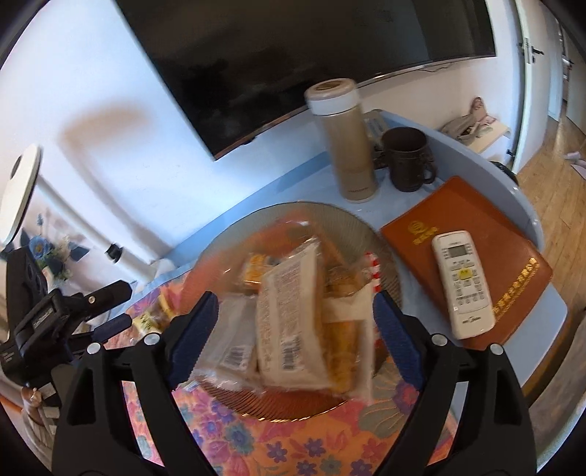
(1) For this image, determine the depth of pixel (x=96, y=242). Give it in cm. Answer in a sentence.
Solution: From where the picture was taken, pixel (x=96, y=242) is about 33.7 centimeters away.
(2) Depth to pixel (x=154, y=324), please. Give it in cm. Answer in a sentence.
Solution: Pixel (x=154, y=324) lies at roughly 33.1 centimeters from the camera.
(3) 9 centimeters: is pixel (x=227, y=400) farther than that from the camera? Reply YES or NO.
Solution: YES
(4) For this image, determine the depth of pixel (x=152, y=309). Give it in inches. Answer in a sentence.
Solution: The distance from the camera to pixel (x=152, y=309) is 14.0 inches.
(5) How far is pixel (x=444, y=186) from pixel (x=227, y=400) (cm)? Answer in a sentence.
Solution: Pixel (x=444, y=186) and pixel (x=227, y=400) are 39.3 centimeters apart.
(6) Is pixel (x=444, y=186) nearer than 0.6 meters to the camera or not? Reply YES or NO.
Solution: YES
